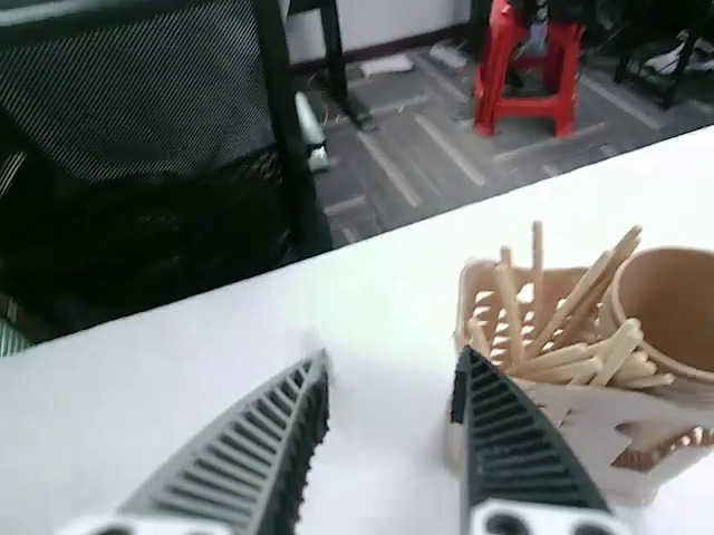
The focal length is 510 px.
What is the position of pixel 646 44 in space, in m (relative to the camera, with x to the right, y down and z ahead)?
(1.071, -0.778, 1.807)

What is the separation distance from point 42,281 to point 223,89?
0.337 meters

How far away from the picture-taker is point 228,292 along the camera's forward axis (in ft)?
1.404

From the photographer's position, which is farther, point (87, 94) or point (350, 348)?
point (87, 94)

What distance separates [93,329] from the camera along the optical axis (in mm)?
419

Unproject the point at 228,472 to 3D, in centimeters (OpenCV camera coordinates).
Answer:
(-2.0, 3.6, 8.6)

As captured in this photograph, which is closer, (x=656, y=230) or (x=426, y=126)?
(x=656, y=230)

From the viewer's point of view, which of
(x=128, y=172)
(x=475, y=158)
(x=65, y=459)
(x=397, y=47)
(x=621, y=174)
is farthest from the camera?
(x=397, y=47)

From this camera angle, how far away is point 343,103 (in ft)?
5.829

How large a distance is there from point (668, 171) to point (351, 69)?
1579 millimetres

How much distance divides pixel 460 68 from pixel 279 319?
1.686 m

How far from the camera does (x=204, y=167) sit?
641 mm

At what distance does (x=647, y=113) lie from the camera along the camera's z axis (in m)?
1.679

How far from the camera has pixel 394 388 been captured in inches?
14.62

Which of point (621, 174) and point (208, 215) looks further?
point (208, 215)

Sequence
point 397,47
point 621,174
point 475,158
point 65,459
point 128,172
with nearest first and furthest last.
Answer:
point 65,459, point 621,174, point 128,172, point 475,158, point 397,47

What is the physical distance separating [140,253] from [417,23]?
5.731ft

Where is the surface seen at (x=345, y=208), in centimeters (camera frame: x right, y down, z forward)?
(-0.3, -15.6, 148.2)

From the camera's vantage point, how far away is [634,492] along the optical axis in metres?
0.311

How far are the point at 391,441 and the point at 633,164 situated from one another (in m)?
0.350

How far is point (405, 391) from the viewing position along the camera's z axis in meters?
0.370

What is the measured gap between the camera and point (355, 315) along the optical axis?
407mm

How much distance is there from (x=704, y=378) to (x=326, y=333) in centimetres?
25.3
